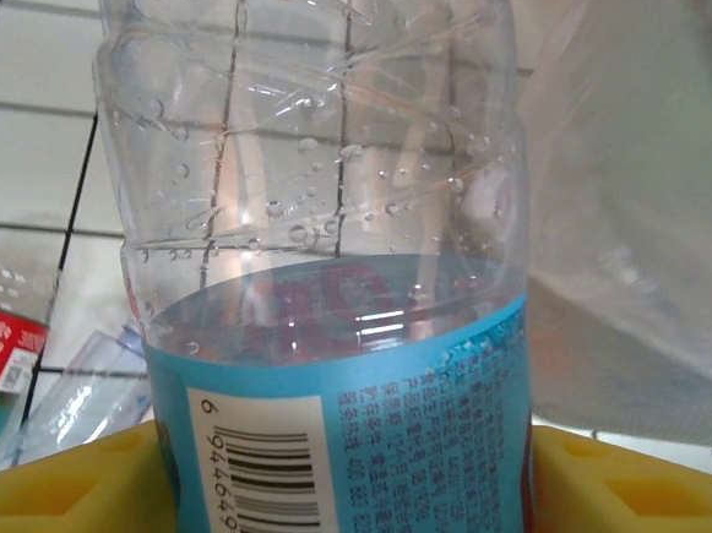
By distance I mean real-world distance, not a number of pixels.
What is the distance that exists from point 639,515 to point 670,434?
224mm

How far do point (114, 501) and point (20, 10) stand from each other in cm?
48.8

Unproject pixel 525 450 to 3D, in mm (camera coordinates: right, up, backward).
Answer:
(26, -29, -76)

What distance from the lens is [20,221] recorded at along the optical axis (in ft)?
1.134

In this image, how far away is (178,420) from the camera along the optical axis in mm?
64

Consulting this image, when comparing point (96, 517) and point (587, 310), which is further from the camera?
point (587, 310)

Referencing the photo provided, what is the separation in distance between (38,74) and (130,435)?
1.368 feet

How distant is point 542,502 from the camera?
81 millimetres

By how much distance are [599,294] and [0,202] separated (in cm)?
39.4

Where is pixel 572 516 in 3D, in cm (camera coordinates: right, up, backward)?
(3.2, -3.7, -7.1)

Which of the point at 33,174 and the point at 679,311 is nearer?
the point at 679,311

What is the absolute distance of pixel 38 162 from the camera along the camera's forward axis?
362 mm

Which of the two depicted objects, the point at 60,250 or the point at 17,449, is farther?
the point at 60,250

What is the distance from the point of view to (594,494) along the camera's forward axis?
0.216ft

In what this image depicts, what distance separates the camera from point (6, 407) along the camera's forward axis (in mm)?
274

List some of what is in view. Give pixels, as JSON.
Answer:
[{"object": "blue-label bottle", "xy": [336, 379]}]

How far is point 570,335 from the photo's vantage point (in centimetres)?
22.6

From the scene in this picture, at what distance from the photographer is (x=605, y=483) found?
0.225ft
